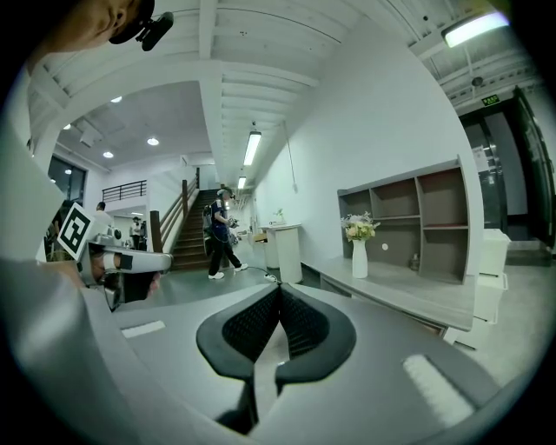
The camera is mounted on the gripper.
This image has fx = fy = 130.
Q: Is the surface at 333,134 set back farther from the camera than the surface at 307,105? True or false?
A: false
Q: For the surface at 174,161 and the surface at 360,296, which is farther from the camera?
A: the surface at 174,161
Q: I want the depth gap: how far behind the surface at 358,286 is the surface at 174,188, in cm?
A: 247.1 centimeters
Q: Camera-to-surface at 326,116 range, in cm?
A: 113.5 centimeters
Q: distance the surface at 360,296 and the surface at 326,116
[cm]
A: 160.5 centimeters
Q: What's the as-the-crow-flies distance from the surface at 307,105 to the surface at 174,188, in cm?
A: 379.6 centimeters
